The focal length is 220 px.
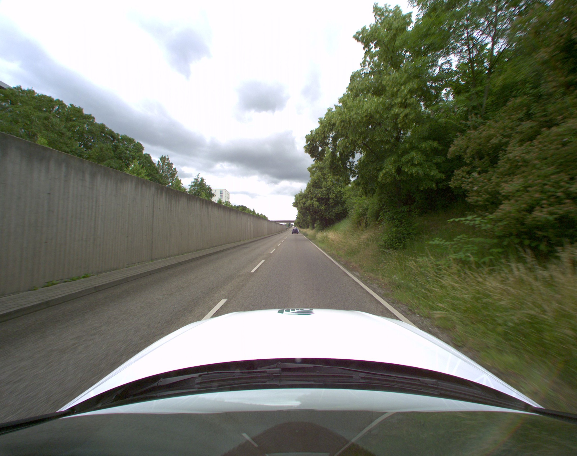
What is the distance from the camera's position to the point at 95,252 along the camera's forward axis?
6.46 meters

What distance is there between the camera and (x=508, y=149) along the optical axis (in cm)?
404

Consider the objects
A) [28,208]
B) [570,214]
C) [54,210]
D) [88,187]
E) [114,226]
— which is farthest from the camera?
[114,226]

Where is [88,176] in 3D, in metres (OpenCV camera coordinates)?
(-5.85, -1.43, 6.18)

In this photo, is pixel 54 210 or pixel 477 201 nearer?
pixel 477 201

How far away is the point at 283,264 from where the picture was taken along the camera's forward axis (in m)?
9.20

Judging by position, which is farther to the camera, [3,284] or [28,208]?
[28,208]

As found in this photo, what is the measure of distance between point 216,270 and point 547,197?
840 centimetres

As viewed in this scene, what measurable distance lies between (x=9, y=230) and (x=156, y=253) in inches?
196

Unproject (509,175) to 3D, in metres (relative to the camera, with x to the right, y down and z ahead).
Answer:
(4.21, -0.99, 4.20)

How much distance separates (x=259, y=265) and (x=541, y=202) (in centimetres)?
801

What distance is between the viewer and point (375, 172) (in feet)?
24.9

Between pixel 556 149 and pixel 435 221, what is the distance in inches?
220

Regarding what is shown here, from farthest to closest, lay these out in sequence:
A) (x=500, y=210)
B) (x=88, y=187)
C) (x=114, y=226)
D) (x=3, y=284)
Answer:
(x=114, y=226)
(x=88, y=187)
(x=3, y=284)
(x=500, y=210)

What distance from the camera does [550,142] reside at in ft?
10.5

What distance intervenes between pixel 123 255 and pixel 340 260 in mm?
8588

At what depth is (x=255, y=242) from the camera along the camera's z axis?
991 inches

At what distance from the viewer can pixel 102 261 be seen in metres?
6.68

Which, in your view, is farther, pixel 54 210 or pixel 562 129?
pixel 54 210

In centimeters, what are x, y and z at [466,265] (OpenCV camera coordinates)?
(362, 80, 451)

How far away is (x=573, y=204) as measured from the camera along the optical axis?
126 inches

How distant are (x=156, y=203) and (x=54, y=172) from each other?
3963 millimetres

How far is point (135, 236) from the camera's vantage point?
8082 millimetres
